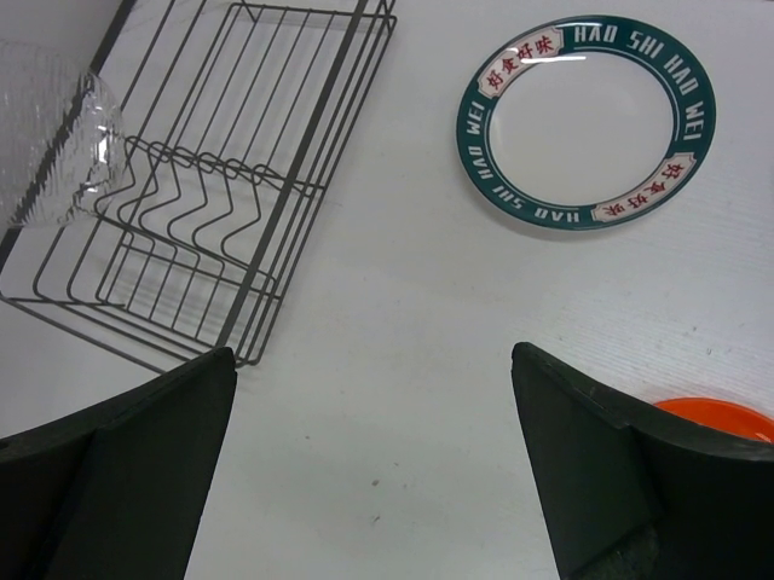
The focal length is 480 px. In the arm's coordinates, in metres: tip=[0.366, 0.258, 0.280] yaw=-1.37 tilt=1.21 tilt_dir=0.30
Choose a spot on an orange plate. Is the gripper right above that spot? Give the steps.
Orange plate: at (723, 416)
Spot straight below the gripper: (469, 414)
Error right in the image ≈ 0.174 m
Error up in the image ≈ -0.008 m
Image right, in the arm's axes = (cos(yaw), sin(yaw)) = (cos(-1.37), sin(-1.37)) = (0.199, -0.980)
Image up, in the arm's axes = (-sin(yaw), cos(yaw)) = (0.980, 0.199)
Move = error right · image right + error up · image up = 0.174 · (0.199, -0.980) + (-0.008) · (0.980, 0.199) = (0.027, -0.172) m
Target = tip + move = (0.366, 0.258) + (0.027, -0.172) = (0.393, 0.086) m
Distance to move = √(0.027² + (-0.172)²) = 0.174 m
Lined up (within 0.02 m)? 0.174 ≥ 0.02, so no
